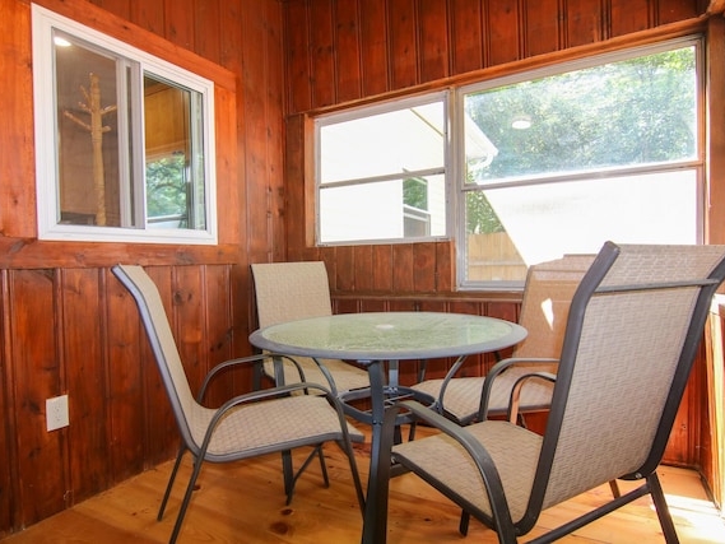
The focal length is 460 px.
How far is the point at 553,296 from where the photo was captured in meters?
2.08

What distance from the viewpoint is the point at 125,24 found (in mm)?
2130

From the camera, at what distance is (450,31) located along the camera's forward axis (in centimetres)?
268

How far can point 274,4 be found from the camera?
10.2 feet

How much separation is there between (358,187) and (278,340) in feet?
5.99

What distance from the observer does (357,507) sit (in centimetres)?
185

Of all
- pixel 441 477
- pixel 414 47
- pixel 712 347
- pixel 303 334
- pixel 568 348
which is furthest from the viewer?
pixel 414 47

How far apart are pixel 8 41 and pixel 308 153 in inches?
70.2

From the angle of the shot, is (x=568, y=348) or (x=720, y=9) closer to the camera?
(x=568, y=348)

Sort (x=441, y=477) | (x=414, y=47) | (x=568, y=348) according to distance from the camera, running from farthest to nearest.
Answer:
1. (x=414, y=47)
2. (x=441, y=477)
3. (x=568, y=348)

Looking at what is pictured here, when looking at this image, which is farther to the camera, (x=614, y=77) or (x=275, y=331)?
(x=614, y=77)

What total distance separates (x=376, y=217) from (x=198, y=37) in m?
1.47

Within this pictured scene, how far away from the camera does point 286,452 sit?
6.45ft

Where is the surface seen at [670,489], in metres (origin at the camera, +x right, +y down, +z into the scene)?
(1.33, 0.94, 2.02)

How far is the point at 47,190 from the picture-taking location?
5.98 ft

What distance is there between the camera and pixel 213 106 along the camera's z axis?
8.61ft

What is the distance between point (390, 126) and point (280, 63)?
91cm

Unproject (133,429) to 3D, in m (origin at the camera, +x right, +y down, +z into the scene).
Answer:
(-1.09, 0.75, 2.15)

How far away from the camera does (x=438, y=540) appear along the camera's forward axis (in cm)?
163

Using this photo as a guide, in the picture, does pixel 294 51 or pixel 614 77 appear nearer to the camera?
pixel 614 77

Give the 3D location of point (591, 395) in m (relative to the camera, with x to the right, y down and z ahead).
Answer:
(0.45, 0.24, 0.91)

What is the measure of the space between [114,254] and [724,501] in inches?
105

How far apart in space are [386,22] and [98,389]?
2.62 metres
